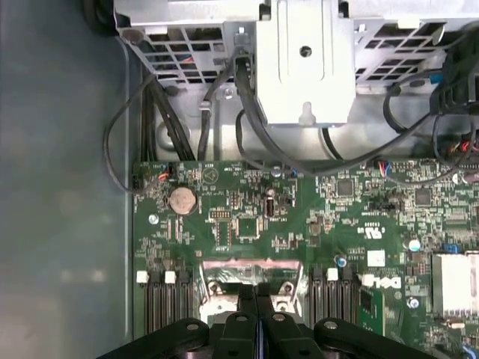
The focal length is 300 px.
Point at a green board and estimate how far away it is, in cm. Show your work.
Pixel: (353, 216)
Edges: (133, 248), (429, 259)
Size in the image = √((429 − 133)² + (259 − 248)²) = 296 px
True size ≈ 22.4 cm
Distance from the camera = focal length × true size ÷ size in the image = 300 × 22.4 ÷ 296 = 22.7 cm
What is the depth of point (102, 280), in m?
0.19
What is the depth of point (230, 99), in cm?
24.3
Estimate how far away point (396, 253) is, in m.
0.22
